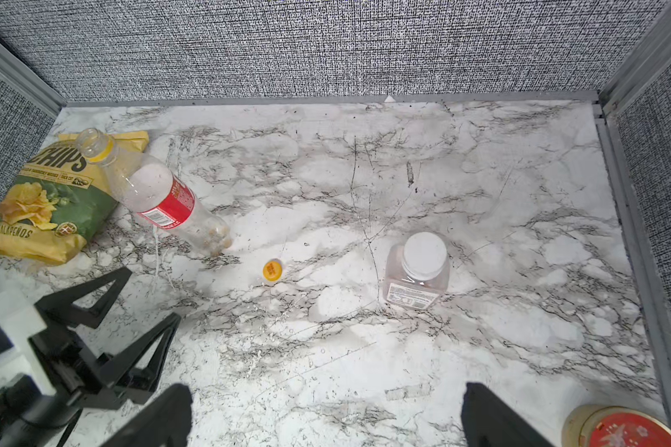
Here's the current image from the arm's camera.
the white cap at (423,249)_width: 0.039 m
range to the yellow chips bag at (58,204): 0.466 m
